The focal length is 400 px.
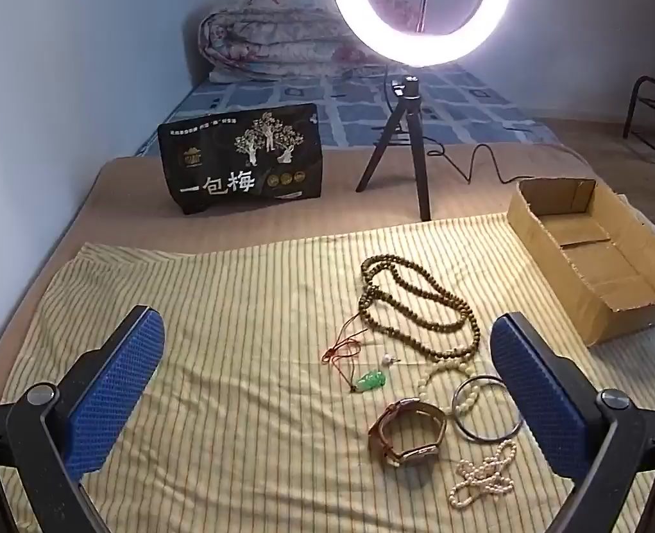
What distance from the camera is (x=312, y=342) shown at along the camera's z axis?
39.8 centimetres

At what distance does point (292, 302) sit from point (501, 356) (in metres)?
0.35

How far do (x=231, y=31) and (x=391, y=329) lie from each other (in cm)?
110.8

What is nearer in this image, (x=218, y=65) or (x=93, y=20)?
(x=93, y=20)

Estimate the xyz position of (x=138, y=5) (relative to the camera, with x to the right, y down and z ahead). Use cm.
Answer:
(-45.0, -59.2, 70.0)

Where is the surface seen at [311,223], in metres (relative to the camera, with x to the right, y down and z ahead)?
(-0.023, -0.061, 0.560)

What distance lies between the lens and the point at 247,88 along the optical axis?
1.14 meters

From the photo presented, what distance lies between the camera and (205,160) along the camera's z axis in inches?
20.96

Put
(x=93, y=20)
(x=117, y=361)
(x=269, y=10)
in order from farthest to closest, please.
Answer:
1. (x=269, y=10)
2. (x=93, y=20)
3. (x=117, y=361)

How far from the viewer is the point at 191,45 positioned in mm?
1126

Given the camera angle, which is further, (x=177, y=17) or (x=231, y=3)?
(x=231, y=3)

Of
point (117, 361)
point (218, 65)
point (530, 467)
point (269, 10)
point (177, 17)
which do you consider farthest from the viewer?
point (218, 65)

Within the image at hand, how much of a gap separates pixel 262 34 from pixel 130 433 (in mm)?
1185

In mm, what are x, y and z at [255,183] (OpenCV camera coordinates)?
(-105, -119, 560)

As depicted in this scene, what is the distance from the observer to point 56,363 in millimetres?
352

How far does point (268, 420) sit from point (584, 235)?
1.631 ft

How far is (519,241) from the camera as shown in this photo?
51.0 cm

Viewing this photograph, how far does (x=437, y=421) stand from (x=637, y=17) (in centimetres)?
245.2

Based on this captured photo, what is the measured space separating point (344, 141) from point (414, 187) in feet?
0.79

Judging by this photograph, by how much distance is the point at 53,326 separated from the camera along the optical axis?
0.38m

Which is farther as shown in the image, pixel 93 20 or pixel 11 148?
pixel 93 20

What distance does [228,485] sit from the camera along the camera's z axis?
0.28 m

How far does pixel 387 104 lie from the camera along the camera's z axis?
3.286ft
